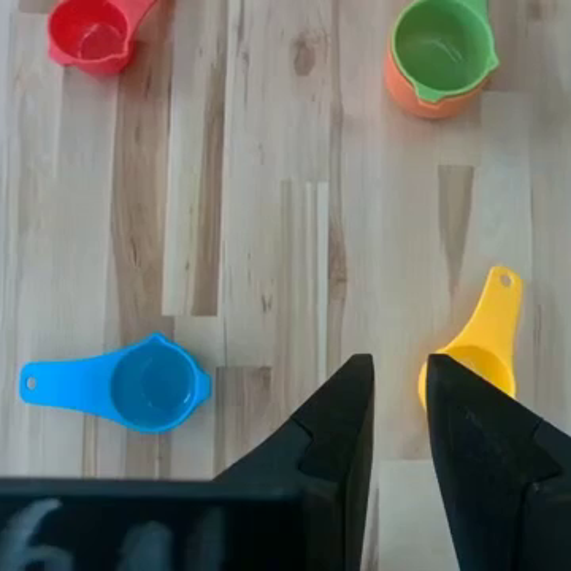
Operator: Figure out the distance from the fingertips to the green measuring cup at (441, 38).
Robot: 40.1 cm in a straight line.
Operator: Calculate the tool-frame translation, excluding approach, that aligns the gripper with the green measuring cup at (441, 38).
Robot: To line the gripper up with the green measuring cup at (441, 38) in its own frame, it should move 5.8 cm to the right and 10.7 cm up.
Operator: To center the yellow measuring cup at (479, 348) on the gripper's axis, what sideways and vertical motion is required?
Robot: Go 8.1 cm to the right and 12.0 cm down.
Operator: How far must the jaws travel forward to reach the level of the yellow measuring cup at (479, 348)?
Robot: Estimated 25.6 cm.
